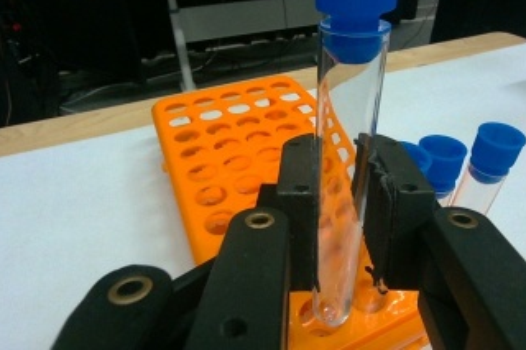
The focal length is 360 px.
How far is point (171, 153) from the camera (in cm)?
23.4
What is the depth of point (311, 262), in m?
0.083
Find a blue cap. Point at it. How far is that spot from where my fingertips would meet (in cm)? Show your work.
Where the fingertips would meet: at (336, 176), depth ≈ 11.4 cm
Blue cap: at (444, 148), depth ≈ 12.4 cm
Forward = object depth - fingertip depth = 12.4 - 11.4 = 1.0 cm
Right of the fingertips ≈ 3.9 cm
Down from the fingertips ≈ -0.9 cm
Total distance = sqrt(forward^2 + right^2 + down^2) = sqrt(1.0^2 + 3.9^2 + (-0.9)^2) = 4.1 cm
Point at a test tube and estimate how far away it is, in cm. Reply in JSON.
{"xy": [500, 140], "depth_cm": 12.7}
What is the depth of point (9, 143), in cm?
35.6
